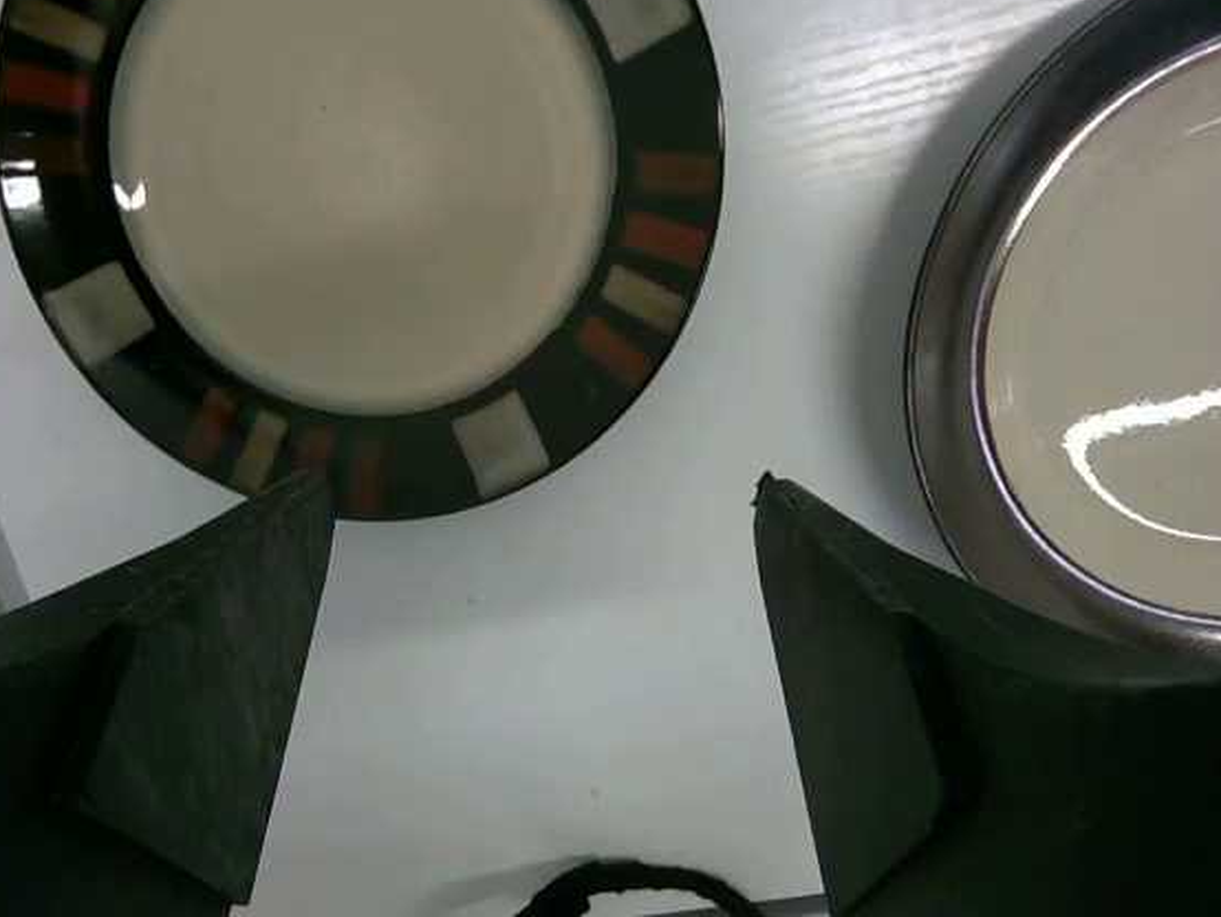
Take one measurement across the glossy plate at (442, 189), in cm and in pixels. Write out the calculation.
True span ≈ 22.7 cm
Opposite edges: (1, 189), (719, 189)
Span in pixels = 719 − 1 = 718 px
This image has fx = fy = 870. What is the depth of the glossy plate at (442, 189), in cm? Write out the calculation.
Depth = focal length × true span / span in pixels = 870 × 22.7 / 718 = 27.5 cm
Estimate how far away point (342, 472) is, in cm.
28.8
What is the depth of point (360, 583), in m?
0.312
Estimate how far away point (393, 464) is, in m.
0.286
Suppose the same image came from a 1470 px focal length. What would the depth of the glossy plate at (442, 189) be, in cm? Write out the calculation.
Depth = focal length × true span / span in pixels = 1470 × 22.7 / 718 = 46.5 cm
